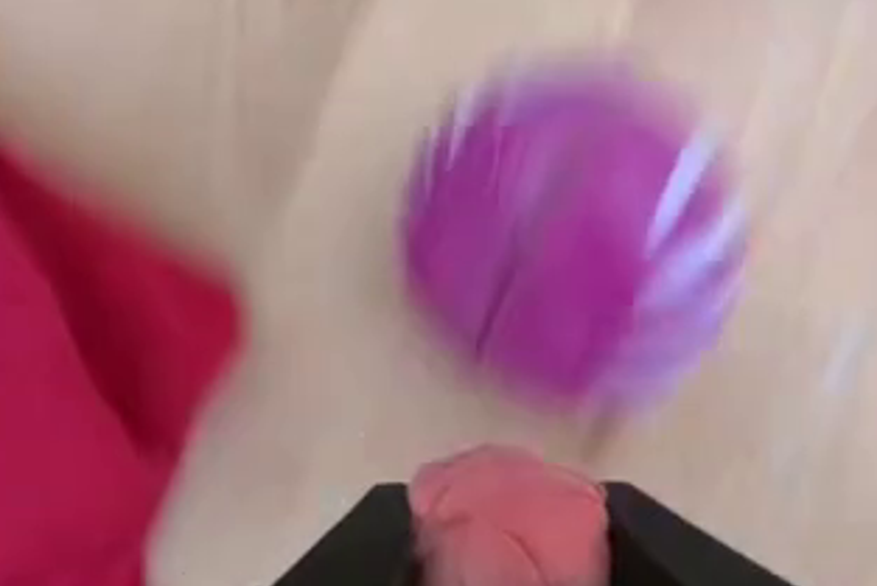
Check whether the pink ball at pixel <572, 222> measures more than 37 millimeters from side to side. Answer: Yes.
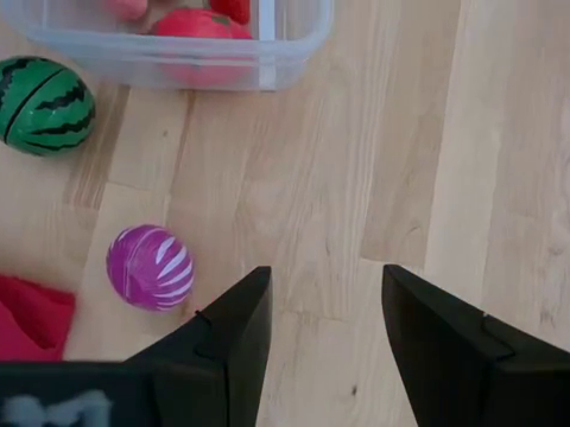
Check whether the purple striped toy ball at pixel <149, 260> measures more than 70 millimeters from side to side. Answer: No.
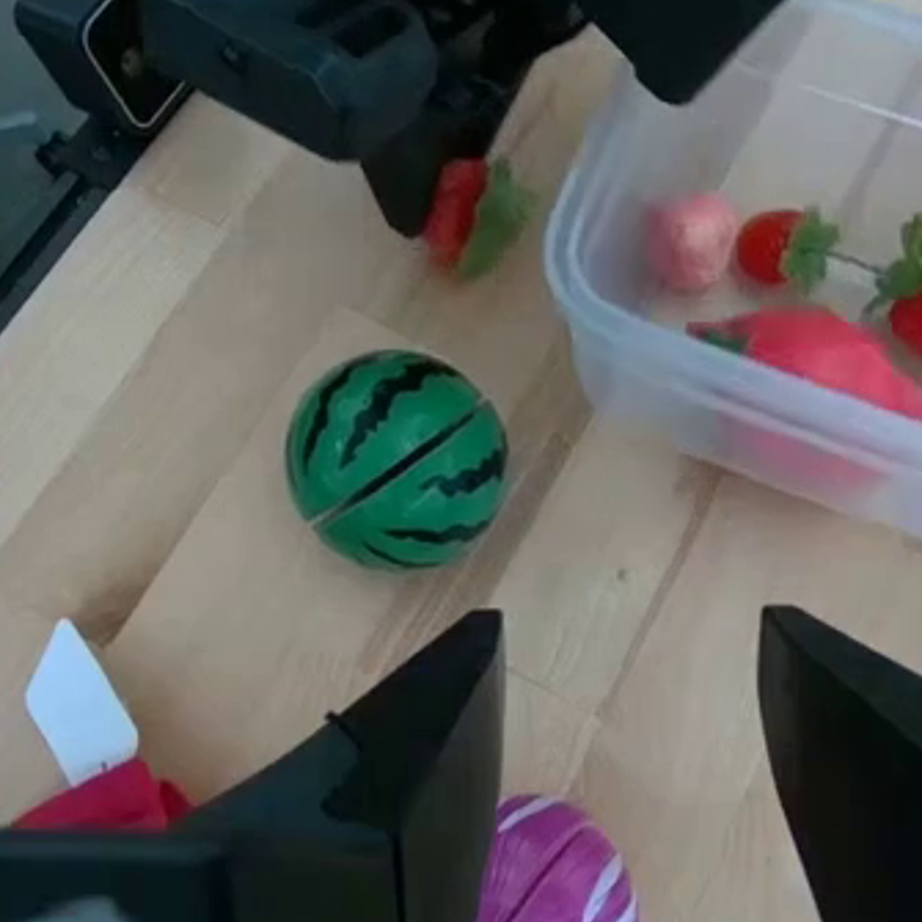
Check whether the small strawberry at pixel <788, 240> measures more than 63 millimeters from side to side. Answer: No.
